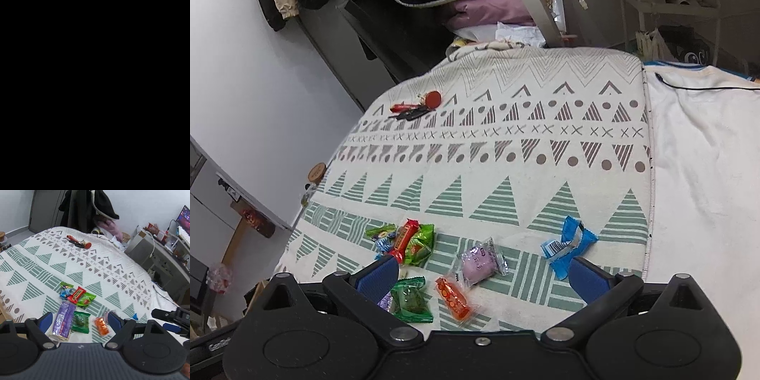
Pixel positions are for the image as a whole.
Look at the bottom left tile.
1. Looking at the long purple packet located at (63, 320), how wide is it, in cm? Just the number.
4.4
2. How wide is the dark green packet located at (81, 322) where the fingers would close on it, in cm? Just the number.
4.2
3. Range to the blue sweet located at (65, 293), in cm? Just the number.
33.9
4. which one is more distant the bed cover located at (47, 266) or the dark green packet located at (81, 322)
bed cover
